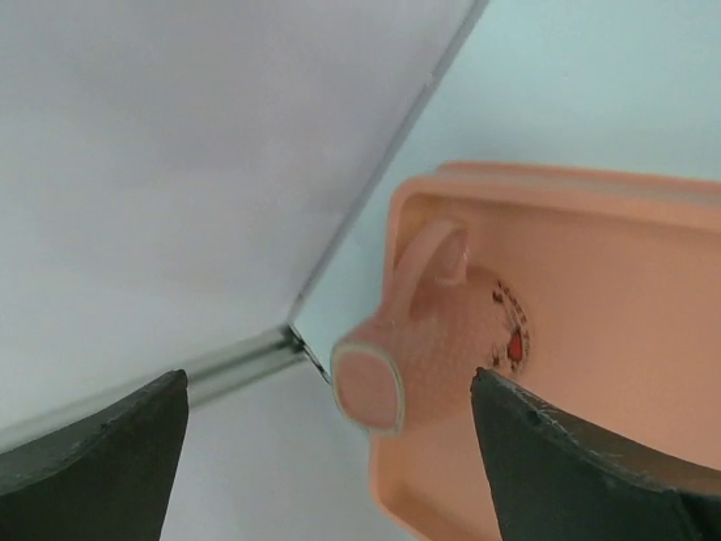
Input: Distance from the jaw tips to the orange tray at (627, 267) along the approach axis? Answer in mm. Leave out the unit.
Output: 69
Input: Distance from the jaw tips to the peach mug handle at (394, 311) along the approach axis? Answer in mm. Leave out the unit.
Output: 60
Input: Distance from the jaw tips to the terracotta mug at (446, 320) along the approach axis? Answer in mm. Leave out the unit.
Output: 60
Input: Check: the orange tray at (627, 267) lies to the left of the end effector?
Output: no
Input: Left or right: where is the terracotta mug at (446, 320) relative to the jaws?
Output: right
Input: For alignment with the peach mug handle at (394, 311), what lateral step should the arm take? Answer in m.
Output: 0.027 right
